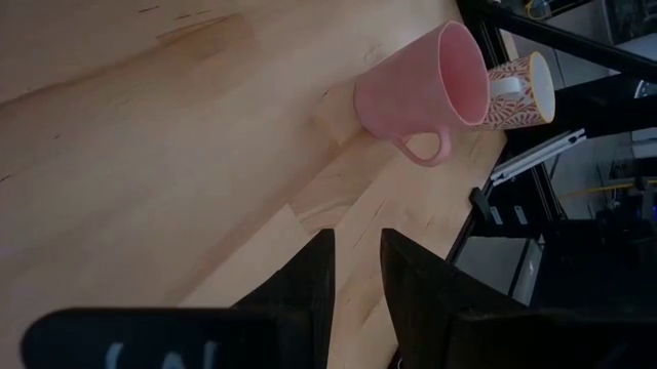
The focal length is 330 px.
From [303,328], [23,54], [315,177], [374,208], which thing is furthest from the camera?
[374,208]

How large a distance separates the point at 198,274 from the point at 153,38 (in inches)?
6.06

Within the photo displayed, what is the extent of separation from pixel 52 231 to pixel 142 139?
0.067 meters

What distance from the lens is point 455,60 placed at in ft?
1.026

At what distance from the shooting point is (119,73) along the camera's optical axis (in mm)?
195

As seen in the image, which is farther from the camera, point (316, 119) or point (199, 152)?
point (316, 119)

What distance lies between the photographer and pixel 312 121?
29.1 cm

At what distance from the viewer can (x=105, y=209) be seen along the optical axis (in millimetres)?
184

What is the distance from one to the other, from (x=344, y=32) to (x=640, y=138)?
558.5cm

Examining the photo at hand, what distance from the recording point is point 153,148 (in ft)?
0.669

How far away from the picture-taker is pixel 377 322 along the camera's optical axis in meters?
0.320

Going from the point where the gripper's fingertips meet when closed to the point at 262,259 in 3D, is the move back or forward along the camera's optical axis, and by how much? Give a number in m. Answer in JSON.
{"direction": "forward", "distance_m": 0.137}

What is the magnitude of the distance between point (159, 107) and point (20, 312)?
0.128 meters

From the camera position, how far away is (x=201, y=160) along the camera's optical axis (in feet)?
0.733

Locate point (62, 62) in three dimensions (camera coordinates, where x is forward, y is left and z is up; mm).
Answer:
(177, 145, 68)

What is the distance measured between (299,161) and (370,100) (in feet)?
0.311

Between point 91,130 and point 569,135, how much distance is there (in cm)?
60.0

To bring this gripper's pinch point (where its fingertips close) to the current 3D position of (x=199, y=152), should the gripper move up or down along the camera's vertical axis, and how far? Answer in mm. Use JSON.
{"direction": "up", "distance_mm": 43}

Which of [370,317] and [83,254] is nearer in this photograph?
[83,254]

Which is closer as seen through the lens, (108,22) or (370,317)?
(108,22)

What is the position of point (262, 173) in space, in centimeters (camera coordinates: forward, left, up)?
(25.3, 5.2, 1.1)

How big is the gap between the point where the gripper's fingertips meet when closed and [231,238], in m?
0.147

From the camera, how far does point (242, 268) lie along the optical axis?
236 mm

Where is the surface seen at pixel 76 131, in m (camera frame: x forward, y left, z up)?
(0.179, 0.139, 0.031)

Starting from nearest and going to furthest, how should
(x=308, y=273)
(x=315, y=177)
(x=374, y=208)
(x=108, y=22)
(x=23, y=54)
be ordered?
(x=308, y=273) < (x=23, y=54) < (x=108, y=22) < (x=315, y=177) < (x=374, y=208)

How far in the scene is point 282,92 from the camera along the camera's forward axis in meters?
0.273

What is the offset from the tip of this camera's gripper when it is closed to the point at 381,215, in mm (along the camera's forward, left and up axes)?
(232, -41, -10)
